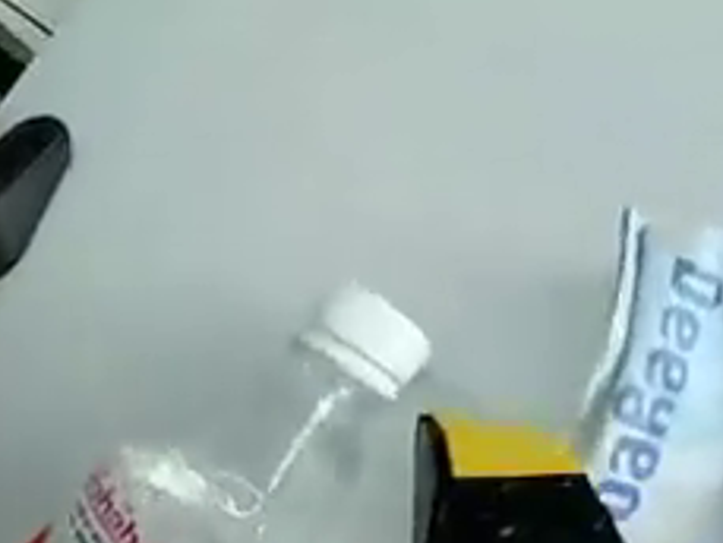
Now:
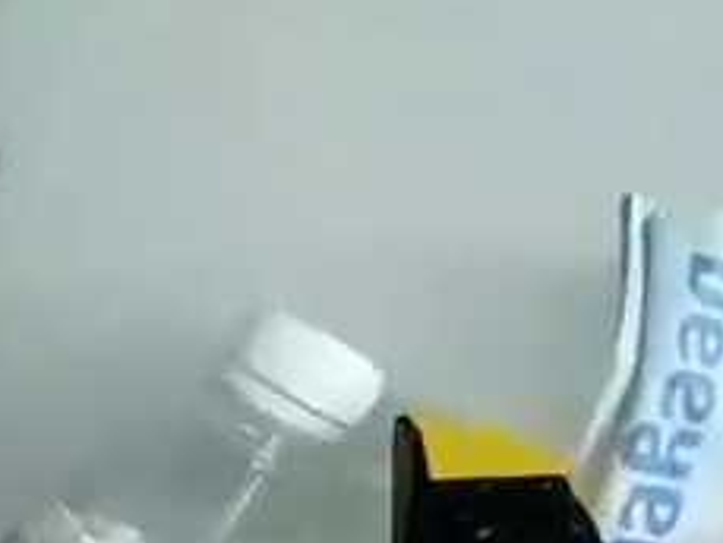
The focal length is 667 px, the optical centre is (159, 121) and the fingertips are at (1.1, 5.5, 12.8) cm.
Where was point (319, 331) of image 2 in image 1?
[383, 302]
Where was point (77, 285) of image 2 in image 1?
[151, 269]
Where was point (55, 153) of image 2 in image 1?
[128, 149]
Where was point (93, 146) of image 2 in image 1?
[170, 147]
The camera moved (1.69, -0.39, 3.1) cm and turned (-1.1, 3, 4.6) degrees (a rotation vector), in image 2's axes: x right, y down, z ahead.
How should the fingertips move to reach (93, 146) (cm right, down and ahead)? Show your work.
Match in image 1: (170, 147)
Lens distortion: small
Corrected for the turn = (170, 147) rotated by (1.1, -3, -4.6) degrees = (137, 135)
Parallax in x = 137 - 93 = 44 px
Pixels from centre = 137 - 159 = -22 px
Depth = (focal length * move right - pixels from centre * move ahead) / parallax = (667 * 1.69 - (-22) * 3.1) / 44 = (1127.23 - (-68.2)) / 44 = 1195.43 / 44 = 27.2 cm
Right of the camera = (x - centre x) * depth / focal length = (93 - 159) * 27.2 / 667 = -2.7 cm
Down from the camera = (y - centre y) * depth / focal length = (146 - 121) * 27.2 / 667 = 1.0 cm
From the fingertips = (right, down, depth) - fingertips = (-2.7, 1.0, 27.2) - (1.1, 5.5, 12.8) = (-3.8, -4.5, 14.4) cm
Would closing now pinch that exact spot? no
